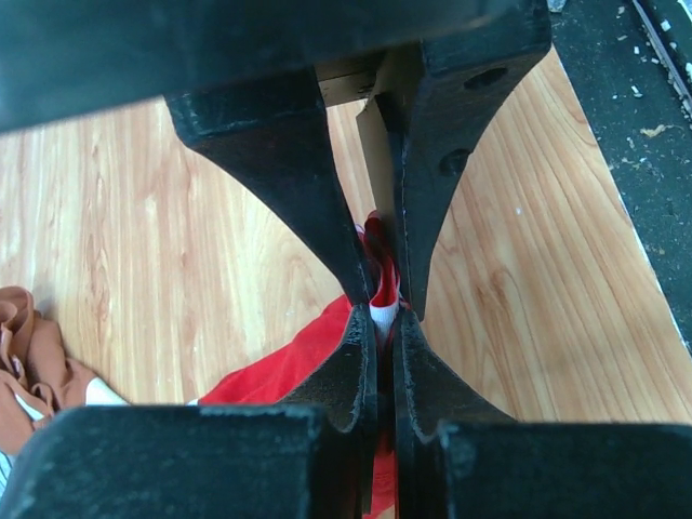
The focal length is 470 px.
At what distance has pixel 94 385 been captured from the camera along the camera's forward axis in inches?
13.86

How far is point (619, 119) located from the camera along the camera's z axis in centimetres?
19.9

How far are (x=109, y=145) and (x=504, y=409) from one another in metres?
0.396

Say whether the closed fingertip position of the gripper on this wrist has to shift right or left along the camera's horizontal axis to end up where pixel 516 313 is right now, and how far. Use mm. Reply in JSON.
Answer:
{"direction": "right", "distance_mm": 58}

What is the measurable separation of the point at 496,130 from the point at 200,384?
0.228 m

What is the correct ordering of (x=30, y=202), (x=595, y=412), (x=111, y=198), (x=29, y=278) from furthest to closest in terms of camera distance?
(x=30, y=202), (x=29, y=278), (x=111, y=198), (x=595, y=412)

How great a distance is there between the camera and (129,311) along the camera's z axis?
0.361 metres

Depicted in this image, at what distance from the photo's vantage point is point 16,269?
1.601 feet

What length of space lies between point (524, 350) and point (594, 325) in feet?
0.095

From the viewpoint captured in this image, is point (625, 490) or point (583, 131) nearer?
point (625, 490)

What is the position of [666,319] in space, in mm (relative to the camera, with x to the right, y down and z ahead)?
(117, 22, 158)

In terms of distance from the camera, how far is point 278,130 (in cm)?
7.6

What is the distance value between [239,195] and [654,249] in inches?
9.38

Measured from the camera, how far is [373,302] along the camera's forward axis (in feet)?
0.446

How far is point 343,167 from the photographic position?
10.44 inches

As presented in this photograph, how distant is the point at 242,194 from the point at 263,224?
0.102 ft

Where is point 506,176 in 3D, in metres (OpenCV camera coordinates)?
(0.073, -0.037, 0.205)

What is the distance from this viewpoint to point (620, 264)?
0.171 m

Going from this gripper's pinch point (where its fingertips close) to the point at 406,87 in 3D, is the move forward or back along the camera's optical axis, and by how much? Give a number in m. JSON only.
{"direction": "back", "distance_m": 0.063}

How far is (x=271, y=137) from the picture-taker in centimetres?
7.9

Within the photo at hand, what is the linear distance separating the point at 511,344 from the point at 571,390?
29mm

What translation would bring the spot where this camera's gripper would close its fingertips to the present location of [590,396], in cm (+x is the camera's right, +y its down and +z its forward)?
(7.9, 3.3, 2.0)

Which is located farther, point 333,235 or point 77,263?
point 77,263

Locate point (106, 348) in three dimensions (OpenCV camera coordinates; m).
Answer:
(-0.179, 0.067, 0.369)

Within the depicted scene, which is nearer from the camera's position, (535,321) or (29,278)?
(535,321)

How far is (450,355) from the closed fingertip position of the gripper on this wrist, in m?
0.070

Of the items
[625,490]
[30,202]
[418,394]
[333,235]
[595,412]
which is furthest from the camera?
[30,202]
